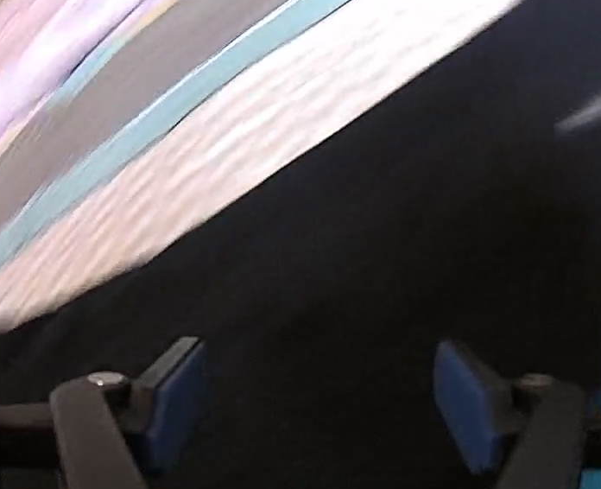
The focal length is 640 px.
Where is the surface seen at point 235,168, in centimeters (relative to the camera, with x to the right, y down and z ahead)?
(-4.3, -5.0, 41.8)

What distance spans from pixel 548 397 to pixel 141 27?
901 millimetres

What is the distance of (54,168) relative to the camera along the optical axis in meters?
0.69

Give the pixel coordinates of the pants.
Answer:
(420,206)

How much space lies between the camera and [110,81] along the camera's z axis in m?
0.78

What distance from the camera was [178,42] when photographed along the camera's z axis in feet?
2.31

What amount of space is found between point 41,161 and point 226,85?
34.0 cm

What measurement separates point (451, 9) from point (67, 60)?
89.5 cm

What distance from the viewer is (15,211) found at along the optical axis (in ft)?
2.27

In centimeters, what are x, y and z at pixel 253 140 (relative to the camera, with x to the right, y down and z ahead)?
(-3.2, -7.0, 43.1)

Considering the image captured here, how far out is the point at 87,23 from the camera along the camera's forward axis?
3.492 feet

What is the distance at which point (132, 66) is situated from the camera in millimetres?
759

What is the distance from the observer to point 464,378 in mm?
106

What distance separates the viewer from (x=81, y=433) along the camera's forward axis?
79 millimetres
